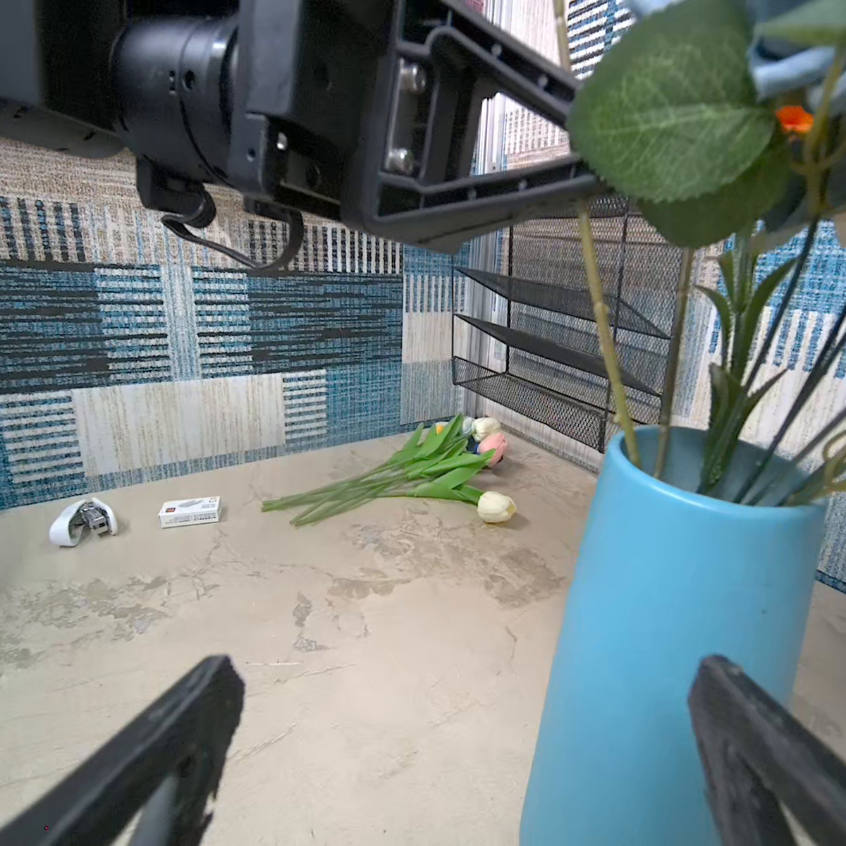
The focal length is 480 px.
The lateral offset of the white tulip at <494, 503> from the gripper fingertips is 3.8 centimeters to the right.
The side of the gripper that the blue vase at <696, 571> is on is the right.
Looking down the gripper's axis, the fingertips are behind the white tulip at <494, 503> by 37.8 centimeters.
